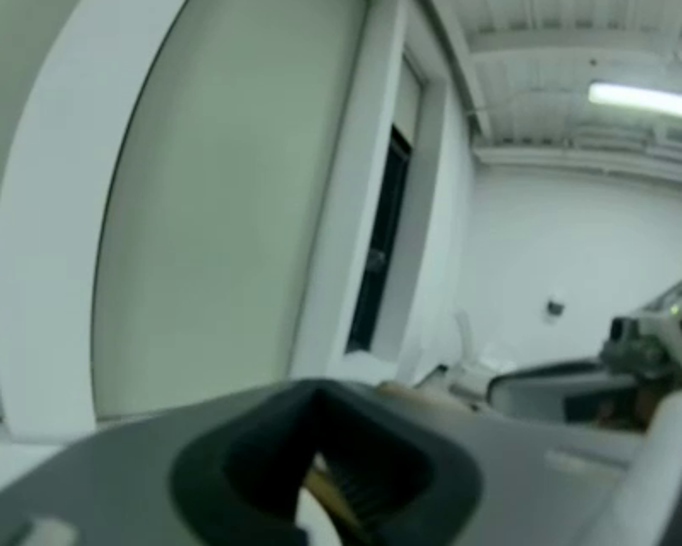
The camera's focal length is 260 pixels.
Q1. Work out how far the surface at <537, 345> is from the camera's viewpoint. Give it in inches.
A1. 92.0 in

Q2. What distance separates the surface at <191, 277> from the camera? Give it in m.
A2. 0.686 m

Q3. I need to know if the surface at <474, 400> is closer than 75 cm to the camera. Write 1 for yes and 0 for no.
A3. 0

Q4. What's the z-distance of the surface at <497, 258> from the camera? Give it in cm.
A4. 262.8 cm

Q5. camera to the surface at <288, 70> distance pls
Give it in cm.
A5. 76.5 cm

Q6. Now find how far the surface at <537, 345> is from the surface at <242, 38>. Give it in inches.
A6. 129.6 in

